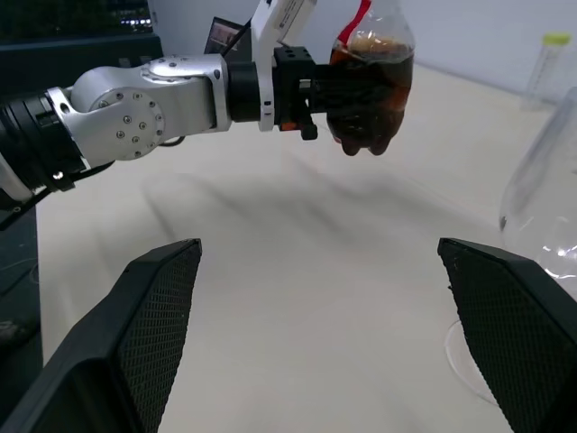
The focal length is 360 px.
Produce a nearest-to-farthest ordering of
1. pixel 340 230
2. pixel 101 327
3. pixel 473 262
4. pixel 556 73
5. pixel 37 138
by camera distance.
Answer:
pixel 101 327, pixel 473 262, pixel 37 138, pixel 340 230, pixel 556 73

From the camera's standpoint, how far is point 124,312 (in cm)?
6.2

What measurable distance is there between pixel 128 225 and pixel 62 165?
128mm

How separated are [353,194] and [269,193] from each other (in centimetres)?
9.6

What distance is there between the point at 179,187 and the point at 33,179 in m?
0.182

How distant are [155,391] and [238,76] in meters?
0.257

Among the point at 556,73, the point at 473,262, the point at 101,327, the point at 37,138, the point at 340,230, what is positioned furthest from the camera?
the point at 556,73

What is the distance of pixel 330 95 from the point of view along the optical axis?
0.950 ft

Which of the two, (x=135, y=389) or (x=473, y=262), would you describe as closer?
(x=135, y=389)

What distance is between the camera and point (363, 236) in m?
0.344

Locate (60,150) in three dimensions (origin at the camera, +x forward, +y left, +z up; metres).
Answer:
(0.248, 0.157, 0.047)

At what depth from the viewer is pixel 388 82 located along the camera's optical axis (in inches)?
11.48

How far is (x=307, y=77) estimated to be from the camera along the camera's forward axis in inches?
11.03

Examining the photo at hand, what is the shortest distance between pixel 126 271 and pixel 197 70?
0.767 ft

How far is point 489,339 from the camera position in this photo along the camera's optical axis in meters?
0.078

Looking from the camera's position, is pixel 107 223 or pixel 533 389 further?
pixel 107 223

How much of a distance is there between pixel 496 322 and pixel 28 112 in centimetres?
28.9

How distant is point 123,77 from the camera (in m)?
0.256

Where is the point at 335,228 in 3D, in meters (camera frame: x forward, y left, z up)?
(0.355, -0.053, -0.012)

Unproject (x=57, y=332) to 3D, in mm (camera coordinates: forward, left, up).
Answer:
(274, 176, -91)

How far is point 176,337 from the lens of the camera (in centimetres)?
8.0

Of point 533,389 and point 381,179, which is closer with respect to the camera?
point 533,389

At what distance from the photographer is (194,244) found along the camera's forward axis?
10.0 cm
